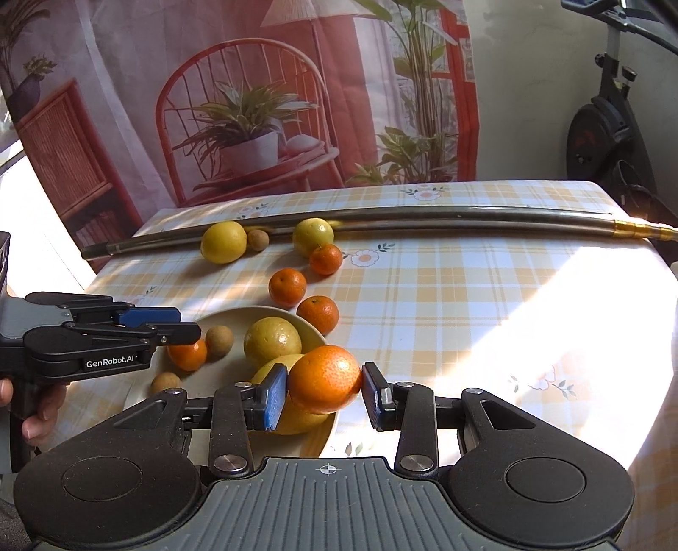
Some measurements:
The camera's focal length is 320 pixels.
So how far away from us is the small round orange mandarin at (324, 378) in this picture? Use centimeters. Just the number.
12.9
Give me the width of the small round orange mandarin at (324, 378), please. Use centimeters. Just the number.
3.1
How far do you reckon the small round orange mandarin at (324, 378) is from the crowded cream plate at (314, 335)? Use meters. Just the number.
0.122
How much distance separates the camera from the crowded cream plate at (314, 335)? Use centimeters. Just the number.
25.1
